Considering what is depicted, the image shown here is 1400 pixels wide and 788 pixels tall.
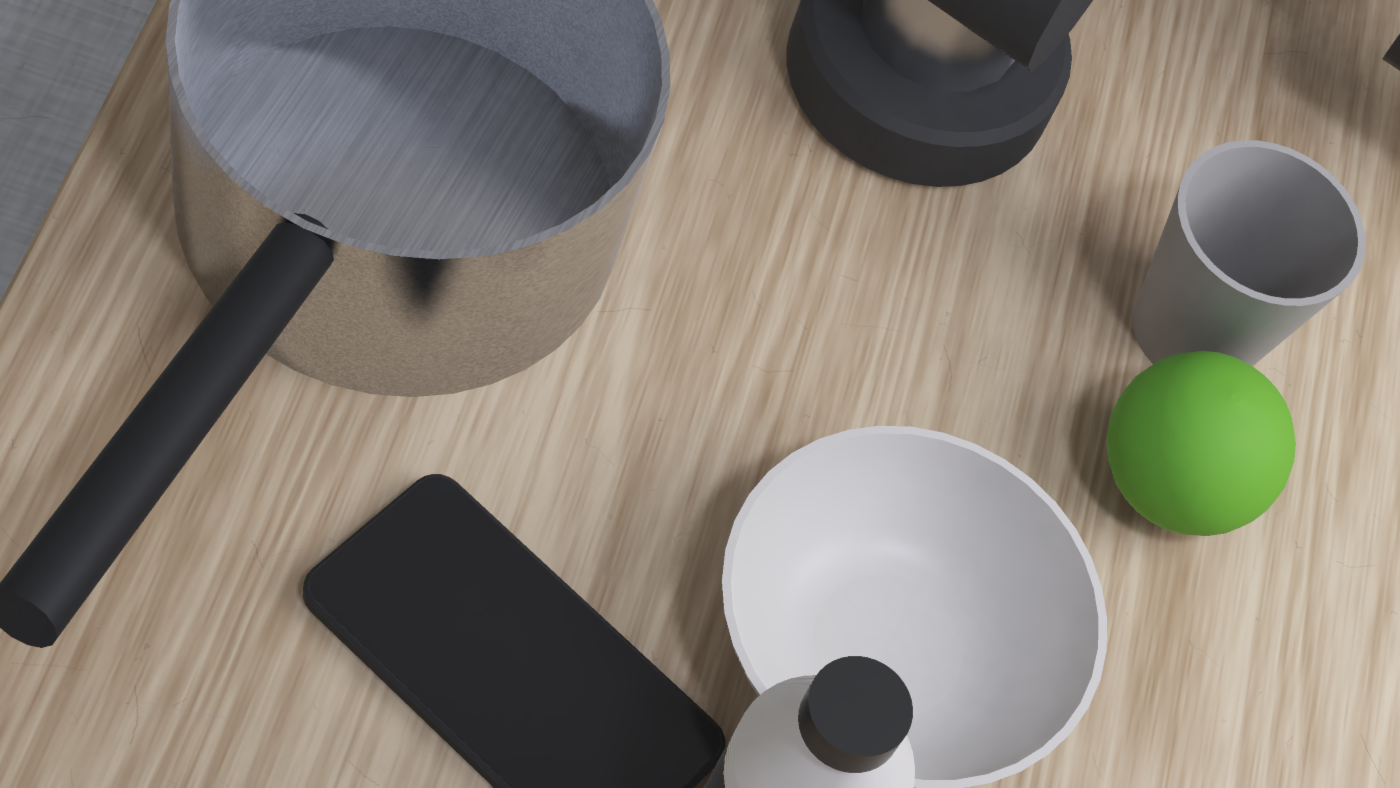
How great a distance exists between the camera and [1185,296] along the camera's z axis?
86.8 cm

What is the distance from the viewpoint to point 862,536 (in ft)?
2.77

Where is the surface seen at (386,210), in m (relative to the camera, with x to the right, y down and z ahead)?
(-0.116, -0.068, 0.878)

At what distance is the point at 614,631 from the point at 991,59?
268mm

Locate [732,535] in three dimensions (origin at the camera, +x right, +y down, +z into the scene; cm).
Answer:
(1.1, 4.7, 79.5)

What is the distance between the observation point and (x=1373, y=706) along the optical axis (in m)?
0.86

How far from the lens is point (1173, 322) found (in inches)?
34.83

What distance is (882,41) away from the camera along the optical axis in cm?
91.2

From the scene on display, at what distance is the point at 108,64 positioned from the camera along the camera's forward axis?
1641 mm

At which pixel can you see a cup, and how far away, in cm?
(1255, 242), 91.1 cm

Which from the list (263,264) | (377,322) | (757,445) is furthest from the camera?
(757,445)

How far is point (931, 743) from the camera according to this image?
2.659 feet

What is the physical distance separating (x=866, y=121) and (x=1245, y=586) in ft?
0.74

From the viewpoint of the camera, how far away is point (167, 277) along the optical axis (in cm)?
85.2

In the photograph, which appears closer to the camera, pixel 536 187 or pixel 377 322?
pixel 377 322

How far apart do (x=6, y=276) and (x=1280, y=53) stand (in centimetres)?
88.1

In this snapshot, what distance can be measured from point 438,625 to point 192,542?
8.8 cm

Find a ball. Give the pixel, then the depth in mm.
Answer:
[1201,443], 827 mm
